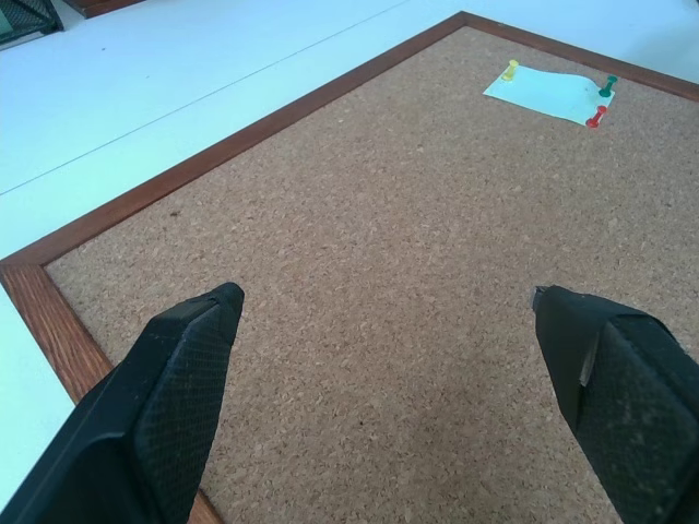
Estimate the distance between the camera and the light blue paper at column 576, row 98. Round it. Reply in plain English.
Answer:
About 11 in.
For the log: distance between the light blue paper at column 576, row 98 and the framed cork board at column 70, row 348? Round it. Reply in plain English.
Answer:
roughly 13 in
